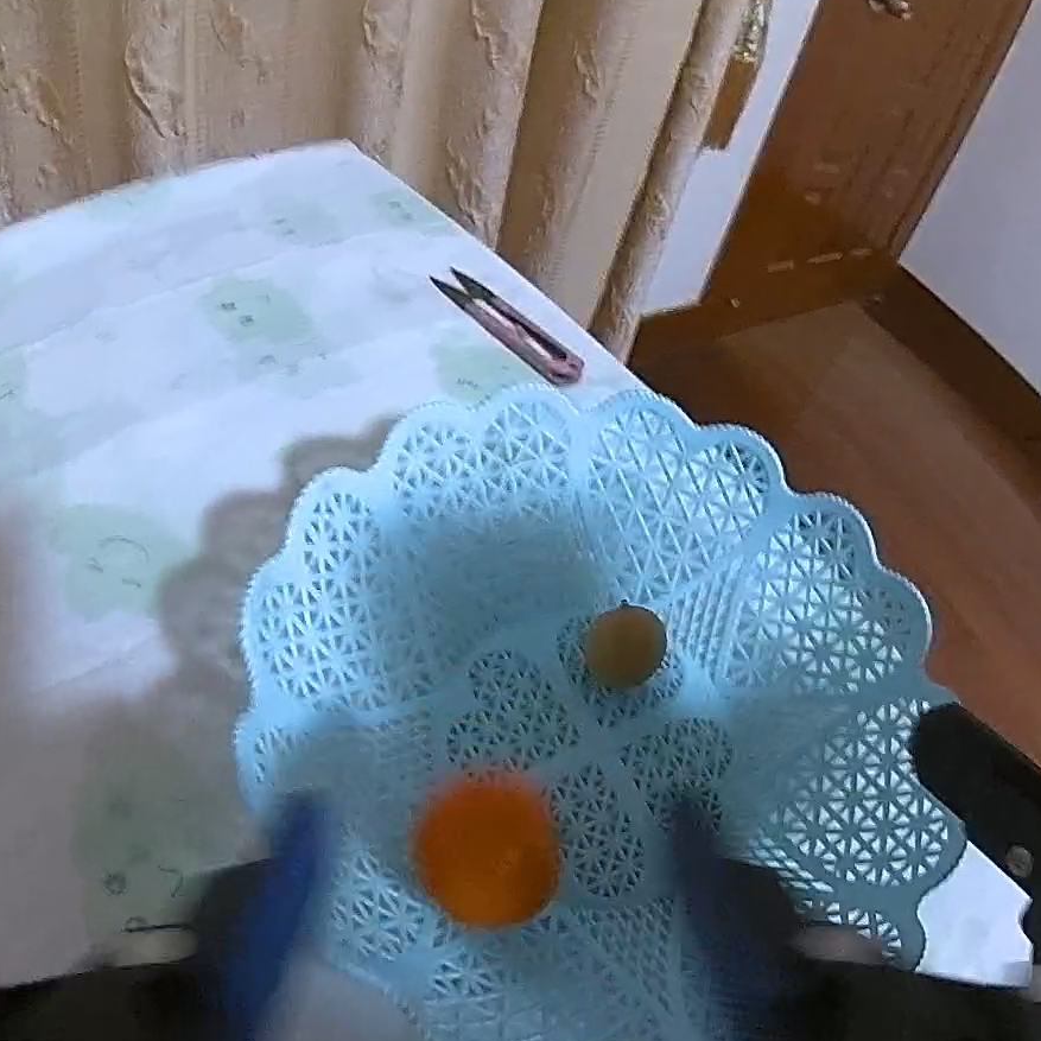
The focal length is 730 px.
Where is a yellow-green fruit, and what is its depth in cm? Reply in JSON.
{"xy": [624, 643], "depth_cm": 22.6}
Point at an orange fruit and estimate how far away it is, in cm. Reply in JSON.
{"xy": [486, 851], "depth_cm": 16.6}
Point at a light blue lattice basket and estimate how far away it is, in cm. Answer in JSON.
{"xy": [765, 546], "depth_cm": 24.6}
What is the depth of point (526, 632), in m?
0.246
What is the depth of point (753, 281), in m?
1.509
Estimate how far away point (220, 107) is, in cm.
55.4
